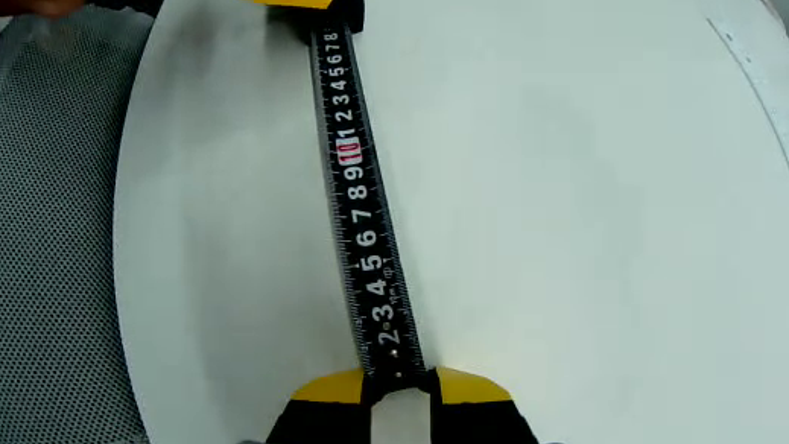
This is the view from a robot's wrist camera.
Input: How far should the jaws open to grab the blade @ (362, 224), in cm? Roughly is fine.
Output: 2 cm wide.
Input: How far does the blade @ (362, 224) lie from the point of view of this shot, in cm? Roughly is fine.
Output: Roughly 13 cm.
